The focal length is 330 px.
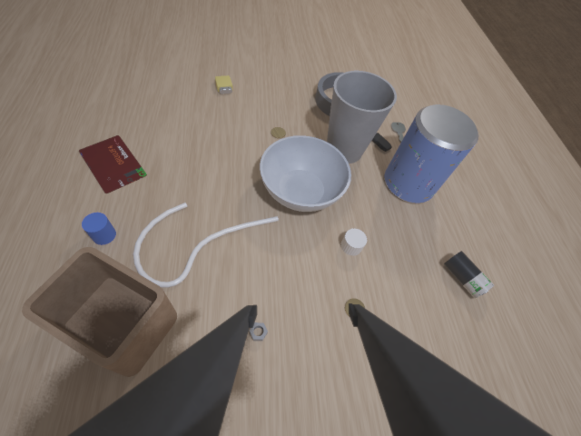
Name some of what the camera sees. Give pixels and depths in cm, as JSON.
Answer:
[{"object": "can", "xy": [430, 153], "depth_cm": 37.0}, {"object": "battery", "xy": [468, 274], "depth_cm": 37.2}, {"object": "bowl", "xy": [305, 173], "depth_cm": 44.9}, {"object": "bin", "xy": [103, 311], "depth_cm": 32.5}, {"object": "cap", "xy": [353, 242], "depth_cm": 38.0}, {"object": "nut", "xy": [260, 326], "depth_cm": 33.0}]

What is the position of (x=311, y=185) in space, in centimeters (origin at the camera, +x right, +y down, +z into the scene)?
(2.9, -4.3, 43.9)

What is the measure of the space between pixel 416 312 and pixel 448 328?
3.8 centimetres

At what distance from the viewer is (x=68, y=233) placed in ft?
1.204

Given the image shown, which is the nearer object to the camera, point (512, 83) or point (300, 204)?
point (300, 204)

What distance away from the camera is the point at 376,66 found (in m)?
0.614

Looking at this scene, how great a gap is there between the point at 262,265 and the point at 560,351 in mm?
341

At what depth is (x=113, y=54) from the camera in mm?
545

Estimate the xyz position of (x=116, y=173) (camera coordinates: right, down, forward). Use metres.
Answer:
(-0.222, -0.057, 0.417)

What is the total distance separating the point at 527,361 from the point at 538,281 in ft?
0.351

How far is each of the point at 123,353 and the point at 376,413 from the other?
0.755ft

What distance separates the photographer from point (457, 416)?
6.3 cm

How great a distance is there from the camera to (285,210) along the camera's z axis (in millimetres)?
418

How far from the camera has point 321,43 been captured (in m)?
0.636

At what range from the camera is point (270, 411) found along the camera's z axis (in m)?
0.298

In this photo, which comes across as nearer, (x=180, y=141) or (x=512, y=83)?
(x=180, y=141)

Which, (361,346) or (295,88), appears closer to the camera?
(361,346)

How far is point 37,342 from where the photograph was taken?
1.004 feet
